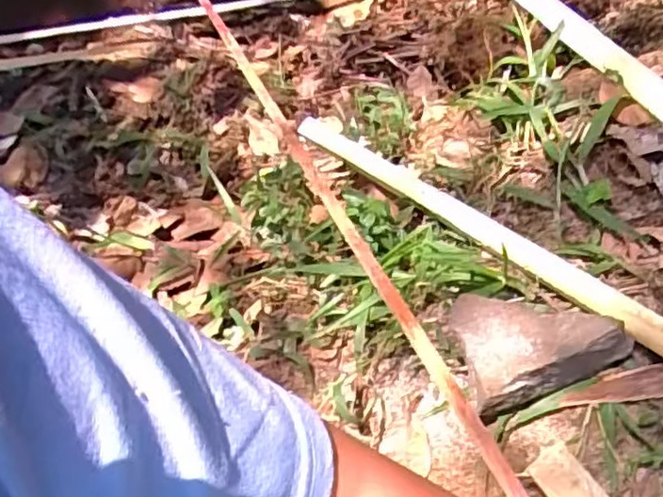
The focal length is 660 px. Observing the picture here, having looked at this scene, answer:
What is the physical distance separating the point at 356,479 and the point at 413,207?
1.890ft

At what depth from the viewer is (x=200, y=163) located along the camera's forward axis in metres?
1.34

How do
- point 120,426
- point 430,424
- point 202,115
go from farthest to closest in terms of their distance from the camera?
point 202,115
point 430,424
point 120,426

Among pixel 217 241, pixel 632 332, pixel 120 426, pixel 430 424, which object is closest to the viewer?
pixel 120 426

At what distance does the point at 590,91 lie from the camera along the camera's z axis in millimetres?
822

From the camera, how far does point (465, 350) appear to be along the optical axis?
0.68m

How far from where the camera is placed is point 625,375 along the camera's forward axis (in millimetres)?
647

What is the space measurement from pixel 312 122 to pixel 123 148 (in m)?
0.47

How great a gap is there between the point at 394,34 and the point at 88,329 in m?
1.32

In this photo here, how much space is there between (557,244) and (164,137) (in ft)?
2.98

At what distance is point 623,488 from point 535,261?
0.26 m

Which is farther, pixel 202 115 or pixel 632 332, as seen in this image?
pixel 202 115

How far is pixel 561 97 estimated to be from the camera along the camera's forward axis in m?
0.83

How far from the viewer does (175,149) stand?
1.38 meters

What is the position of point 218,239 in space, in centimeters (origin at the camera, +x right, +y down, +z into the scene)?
(-18.6, -1.4, 114.4)

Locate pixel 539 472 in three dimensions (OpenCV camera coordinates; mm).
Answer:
(197, 213, 599)

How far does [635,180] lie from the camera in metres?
0.72

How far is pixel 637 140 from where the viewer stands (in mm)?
746

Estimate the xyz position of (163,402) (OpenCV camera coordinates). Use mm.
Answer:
(-61, 57, 252)

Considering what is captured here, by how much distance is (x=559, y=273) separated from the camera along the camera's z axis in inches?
28.50

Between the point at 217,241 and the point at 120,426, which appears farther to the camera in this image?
the point at 217,241

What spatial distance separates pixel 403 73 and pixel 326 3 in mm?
498

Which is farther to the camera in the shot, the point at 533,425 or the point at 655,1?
the point at 655,1
